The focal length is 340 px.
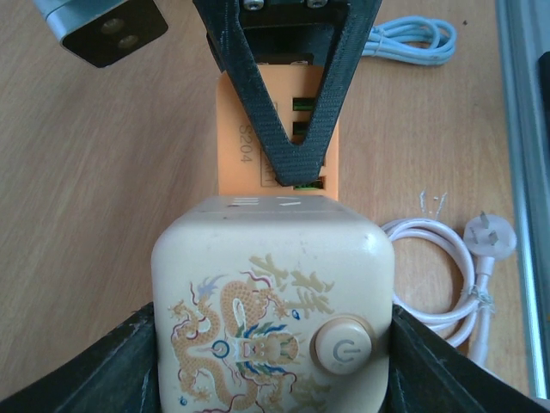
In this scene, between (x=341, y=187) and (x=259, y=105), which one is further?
(x=341, y=187)

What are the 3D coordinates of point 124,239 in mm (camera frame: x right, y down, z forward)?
(-120, 29, 271)

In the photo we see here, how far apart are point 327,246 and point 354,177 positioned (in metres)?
0.246

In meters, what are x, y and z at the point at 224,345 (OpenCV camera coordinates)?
(-0.010, 0.031, 0.074)

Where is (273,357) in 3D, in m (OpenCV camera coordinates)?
(0.000, 0.034, 0.074)

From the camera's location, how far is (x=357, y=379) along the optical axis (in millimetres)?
76

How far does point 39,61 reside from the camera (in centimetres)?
33.5

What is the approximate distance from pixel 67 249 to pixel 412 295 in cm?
27.8

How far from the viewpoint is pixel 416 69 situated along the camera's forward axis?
1.205 ft

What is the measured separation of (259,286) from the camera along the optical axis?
0.238 feet

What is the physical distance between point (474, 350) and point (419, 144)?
0.608 ft

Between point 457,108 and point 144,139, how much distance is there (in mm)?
317

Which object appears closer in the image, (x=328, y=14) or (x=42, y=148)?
(x=328, y=14)

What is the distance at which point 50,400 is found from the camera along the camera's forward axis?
0.168 ft

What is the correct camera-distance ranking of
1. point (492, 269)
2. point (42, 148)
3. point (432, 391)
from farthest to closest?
point (42, 148)
point (492, 269)
point (432, 391)

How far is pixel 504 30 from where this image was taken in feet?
1.329

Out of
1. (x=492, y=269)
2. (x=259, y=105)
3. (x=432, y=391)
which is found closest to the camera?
(x=432, y=391)

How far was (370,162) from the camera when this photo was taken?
1.037 ft

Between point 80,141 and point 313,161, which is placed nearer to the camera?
point 313,161

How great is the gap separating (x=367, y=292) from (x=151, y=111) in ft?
0.989

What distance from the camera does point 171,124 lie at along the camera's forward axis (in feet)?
1.039

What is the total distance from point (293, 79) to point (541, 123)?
35.1 centimetres

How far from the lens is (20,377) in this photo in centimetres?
22.9
